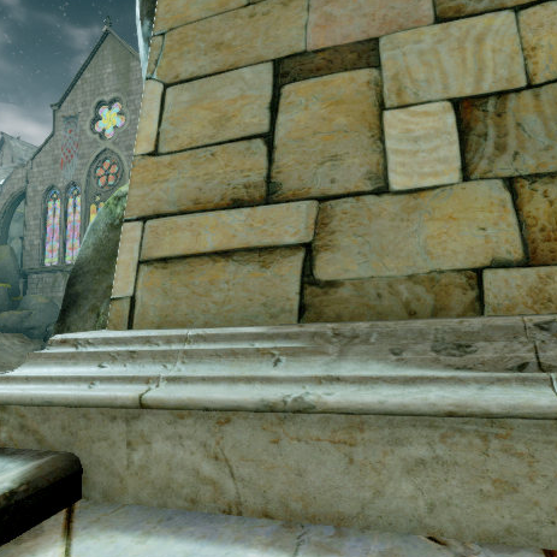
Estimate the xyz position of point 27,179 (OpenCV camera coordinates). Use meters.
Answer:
(-21.66, -8.72, 34.84)

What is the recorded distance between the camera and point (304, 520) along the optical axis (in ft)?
3.51

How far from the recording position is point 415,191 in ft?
4.35

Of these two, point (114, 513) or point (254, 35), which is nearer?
point (114, 513)

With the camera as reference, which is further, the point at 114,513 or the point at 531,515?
the point at 114,513

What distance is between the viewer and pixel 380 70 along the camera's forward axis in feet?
4.70

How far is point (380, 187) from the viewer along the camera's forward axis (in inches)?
54.1

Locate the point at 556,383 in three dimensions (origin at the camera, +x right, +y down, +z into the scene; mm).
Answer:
(664, 248, 887)

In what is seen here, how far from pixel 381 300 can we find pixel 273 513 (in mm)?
704

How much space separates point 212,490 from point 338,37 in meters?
1.70

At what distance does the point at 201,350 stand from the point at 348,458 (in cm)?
59

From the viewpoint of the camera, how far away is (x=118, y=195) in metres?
3.00

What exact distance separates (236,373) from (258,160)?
2.81 ft

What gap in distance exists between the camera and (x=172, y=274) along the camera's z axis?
1656 millimetres

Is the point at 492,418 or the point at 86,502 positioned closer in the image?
the point at 492,418

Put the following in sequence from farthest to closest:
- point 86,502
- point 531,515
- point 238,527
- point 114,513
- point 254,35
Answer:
point 254,35
point 86,502
point 114,513
point 238,527
point 531,515

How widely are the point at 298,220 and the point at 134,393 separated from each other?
80 cm

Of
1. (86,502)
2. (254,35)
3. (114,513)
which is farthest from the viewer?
(254,35)

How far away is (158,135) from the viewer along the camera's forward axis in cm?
179

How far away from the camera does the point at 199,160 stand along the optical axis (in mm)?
1688

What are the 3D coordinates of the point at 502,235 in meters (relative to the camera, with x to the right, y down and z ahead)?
(0.74, -0.14, 1.20)

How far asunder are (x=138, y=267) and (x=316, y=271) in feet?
2.63

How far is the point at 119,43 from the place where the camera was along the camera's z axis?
3216 cm
